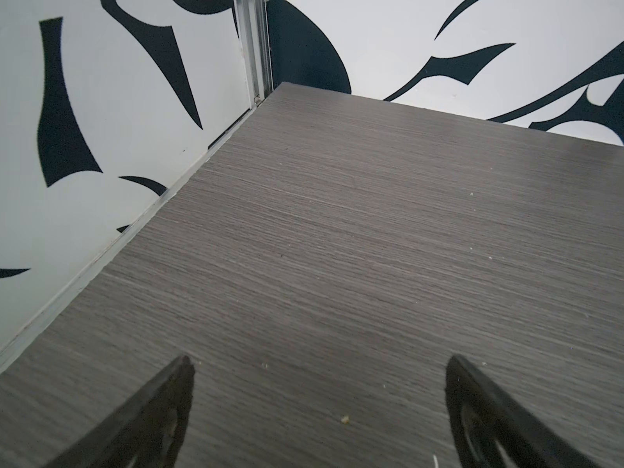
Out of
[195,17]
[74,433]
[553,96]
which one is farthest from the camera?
[553,96]

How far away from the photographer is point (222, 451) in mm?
138

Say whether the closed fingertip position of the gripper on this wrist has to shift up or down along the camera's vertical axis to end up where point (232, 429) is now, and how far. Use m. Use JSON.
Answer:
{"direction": "down", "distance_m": 0.050}

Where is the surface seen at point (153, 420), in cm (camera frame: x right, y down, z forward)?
(-4.5, 4.9, 7.7)

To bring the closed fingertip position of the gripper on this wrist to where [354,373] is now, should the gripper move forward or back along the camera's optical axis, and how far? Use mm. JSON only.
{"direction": "forward", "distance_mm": 65}

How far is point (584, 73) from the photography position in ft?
1.033

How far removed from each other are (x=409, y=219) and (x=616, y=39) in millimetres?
333

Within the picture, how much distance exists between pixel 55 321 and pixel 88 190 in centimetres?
12.3

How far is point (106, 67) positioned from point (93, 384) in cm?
24.2

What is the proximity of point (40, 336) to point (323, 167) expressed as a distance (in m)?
0.257

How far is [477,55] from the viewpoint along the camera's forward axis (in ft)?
1.115

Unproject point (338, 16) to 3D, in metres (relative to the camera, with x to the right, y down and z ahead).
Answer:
(0.039, -0.293, 0.364)

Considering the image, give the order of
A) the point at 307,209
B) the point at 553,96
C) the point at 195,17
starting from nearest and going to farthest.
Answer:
the point at 307,209, the point at 195,17, the point at 553,96

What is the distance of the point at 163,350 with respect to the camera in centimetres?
16.8

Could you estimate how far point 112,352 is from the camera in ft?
0.550

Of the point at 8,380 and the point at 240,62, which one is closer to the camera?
the point at 8,380

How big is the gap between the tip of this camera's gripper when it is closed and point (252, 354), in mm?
84

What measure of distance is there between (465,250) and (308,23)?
1.226 feet

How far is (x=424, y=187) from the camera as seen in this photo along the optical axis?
26.9 cm

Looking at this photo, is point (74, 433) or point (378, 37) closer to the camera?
point (74, 433)

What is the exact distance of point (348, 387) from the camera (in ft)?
0.513

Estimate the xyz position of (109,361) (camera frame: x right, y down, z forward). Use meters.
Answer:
(-0.123, 0.072, 0.164)

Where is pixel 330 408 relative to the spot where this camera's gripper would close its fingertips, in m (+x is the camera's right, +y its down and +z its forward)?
(0.010, 0.044, 0.054)

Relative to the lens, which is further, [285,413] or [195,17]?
[195,17]

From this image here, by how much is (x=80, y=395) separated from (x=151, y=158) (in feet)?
0.758

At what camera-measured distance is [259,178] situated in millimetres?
277

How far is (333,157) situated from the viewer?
11.87 inches
